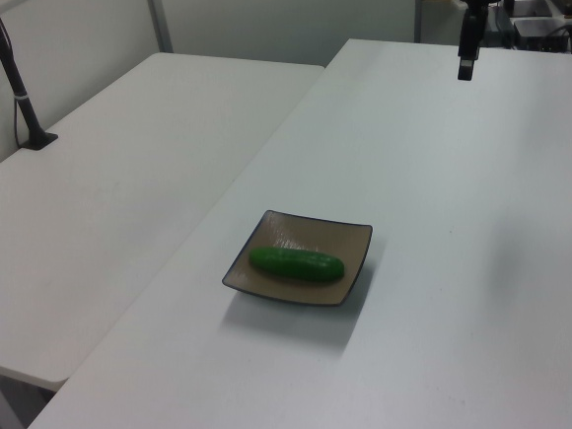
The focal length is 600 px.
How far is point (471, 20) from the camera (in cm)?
88.5
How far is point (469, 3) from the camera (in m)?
0.902
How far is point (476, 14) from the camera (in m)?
0.907
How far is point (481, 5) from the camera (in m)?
0.898
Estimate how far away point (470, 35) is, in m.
0.893
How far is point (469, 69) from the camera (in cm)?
94.3
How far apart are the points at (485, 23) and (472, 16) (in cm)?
3.4
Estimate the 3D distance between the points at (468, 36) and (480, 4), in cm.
5.3
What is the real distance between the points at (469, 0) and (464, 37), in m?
0.057
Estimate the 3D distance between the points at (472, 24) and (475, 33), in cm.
1.4
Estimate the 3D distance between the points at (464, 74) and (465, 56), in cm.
3.8
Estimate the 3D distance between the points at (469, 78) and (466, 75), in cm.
1.1
